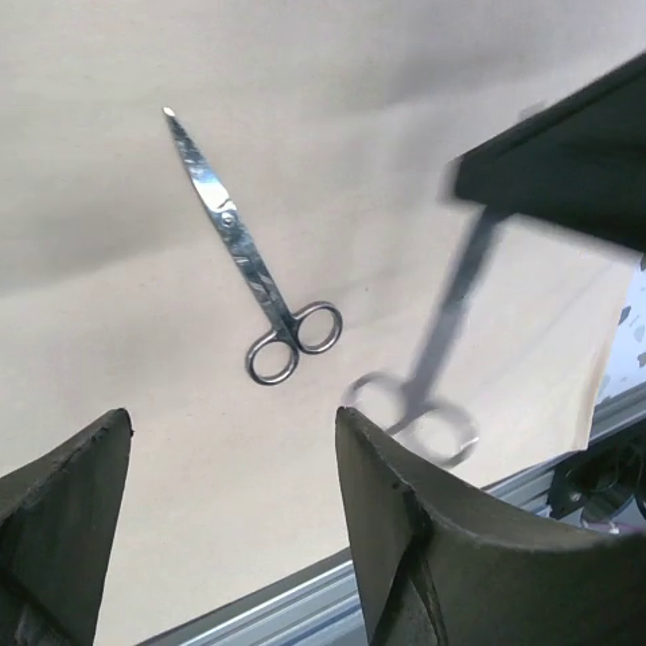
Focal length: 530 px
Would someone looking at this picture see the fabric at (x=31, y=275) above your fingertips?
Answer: yes
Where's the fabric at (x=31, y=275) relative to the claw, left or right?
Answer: left
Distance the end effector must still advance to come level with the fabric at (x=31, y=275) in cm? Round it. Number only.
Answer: 6
